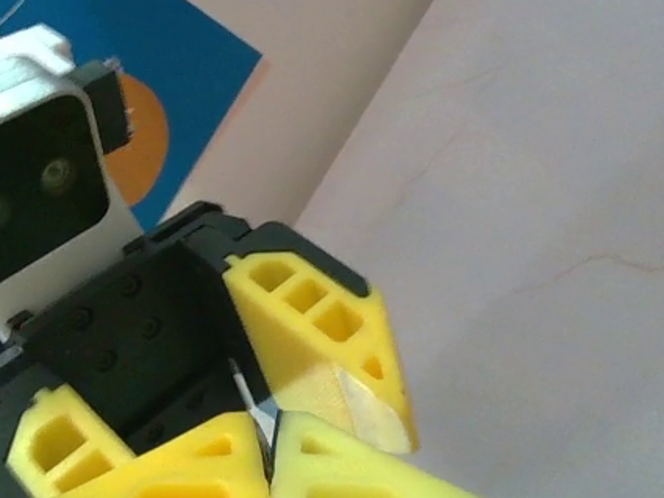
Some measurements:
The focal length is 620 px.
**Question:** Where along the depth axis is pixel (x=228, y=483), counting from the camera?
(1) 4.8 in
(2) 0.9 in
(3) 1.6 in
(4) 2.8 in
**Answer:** 4

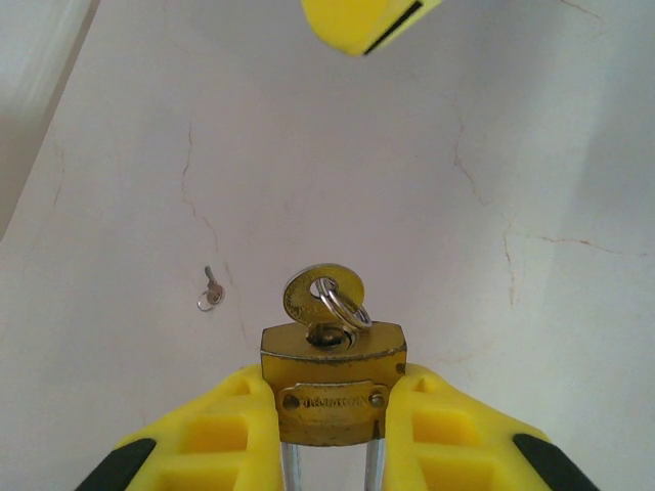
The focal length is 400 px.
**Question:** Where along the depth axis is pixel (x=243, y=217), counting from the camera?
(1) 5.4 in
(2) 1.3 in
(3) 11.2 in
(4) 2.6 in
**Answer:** 3

